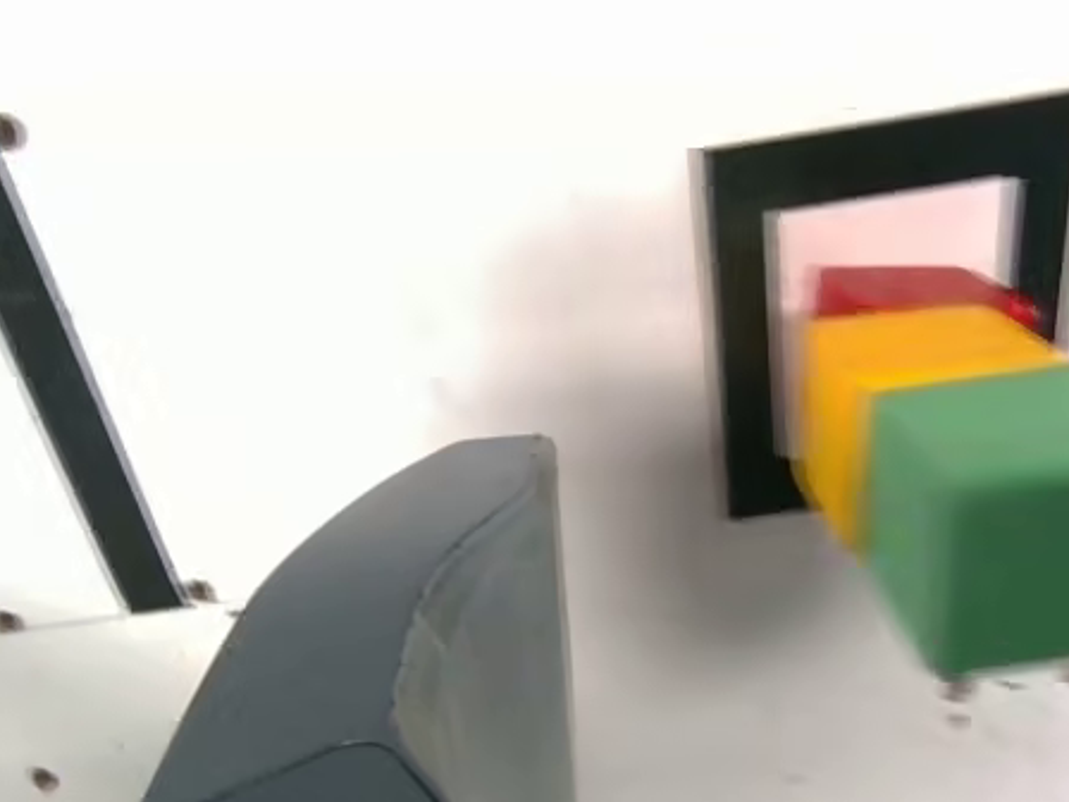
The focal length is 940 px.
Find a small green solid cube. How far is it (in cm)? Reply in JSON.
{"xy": [1036, 500], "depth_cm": 15.5}
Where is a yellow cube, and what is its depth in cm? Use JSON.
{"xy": [862, 356], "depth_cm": 19.6}
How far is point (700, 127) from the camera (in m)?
0.23
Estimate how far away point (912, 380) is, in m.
0.18
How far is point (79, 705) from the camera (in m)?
0.31
